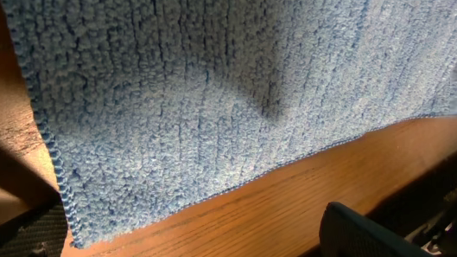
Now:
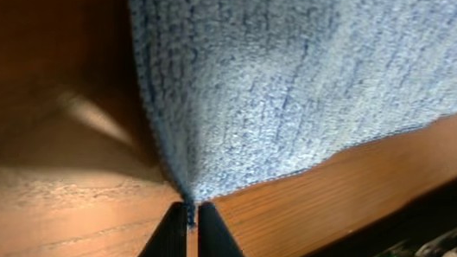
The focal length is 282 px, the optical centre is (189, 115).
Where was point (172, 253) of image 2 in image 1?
on the gripper
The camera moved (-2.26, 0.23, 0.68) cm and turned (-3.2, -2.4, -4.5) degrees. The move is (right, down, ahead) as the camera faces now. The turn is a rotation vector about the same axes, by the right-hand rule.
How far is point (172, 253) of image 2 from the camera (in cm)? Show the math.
In image 1: it moves with the camera, so can't triangulate
Depth ≈ 6.2 cm
